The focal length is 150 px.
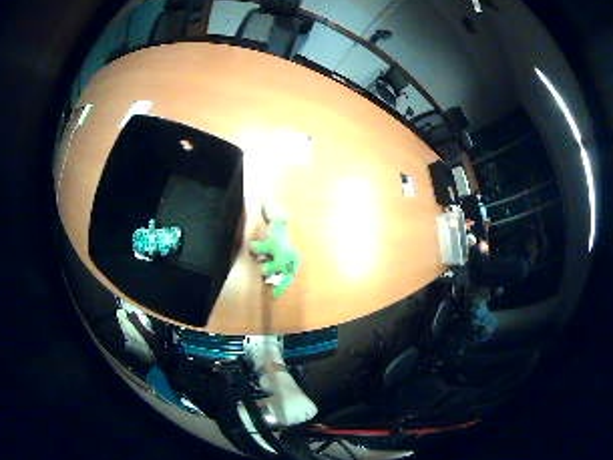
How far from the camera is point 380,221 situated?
27.30 inches

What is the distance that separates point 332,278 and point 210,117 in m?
0.779

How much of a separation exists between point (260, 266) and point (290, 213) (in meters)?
0.200

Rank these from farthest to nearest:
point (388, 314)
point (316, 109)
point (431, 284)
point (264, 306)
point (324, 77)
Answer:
point (431, 284) → point (388, 314) → point (324, 77) → point (316, 109) → point (264, 306)

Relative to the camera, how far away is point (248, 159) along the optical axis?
18.71 inches

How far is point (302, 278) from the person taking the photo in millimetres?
527

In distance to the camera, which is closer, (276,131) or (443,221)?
(276,131)

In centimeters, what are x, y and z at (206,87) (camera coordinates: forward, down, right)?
(39.1, -58.1, -48.3)

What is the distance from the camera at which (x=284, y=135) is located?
1.740 ft

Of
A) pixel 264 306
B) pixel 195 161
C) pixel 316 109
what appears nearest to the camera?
pixel 195 161

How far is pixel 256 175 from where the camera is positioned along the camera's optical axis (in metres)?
0.486

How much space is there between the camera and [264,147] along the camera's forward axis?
498 mm

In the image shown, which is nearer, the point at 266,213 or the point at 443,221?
the point at 266,213

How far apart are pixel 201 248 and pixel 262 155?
370 millimetres

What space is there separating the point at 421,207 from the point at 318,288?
2.968ft

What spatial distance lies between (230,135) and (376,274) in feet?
2.775

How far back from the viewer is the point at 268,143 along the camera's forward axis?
19.85 inches

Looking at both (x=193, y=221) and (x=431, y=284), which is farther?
(x=431, y=284)

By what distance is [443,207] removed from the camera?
3.525ft

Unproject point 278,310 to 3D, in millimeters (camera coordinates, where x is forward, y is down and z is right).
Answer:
(487, 271, -96)

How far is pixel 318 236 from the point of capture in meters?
0.561

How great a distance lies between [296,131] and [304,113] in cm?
13.4

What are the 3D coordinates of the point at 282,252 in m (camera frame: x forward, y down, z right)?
(0.431, 0.063, -0.068)
